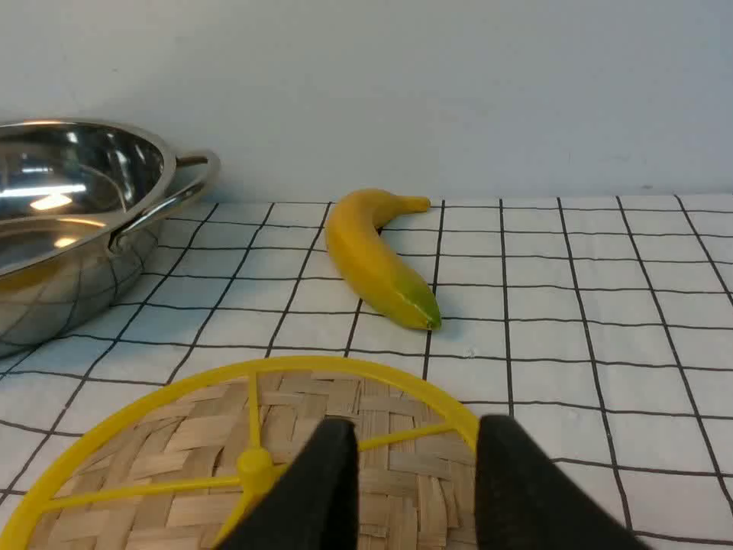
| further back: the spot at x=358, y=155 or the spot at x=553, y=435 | The spot at x=358, y=155. |
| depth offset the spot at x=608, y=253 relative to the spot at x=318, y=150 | -79 mm. |
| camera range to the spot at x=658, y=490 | 317 mm. |
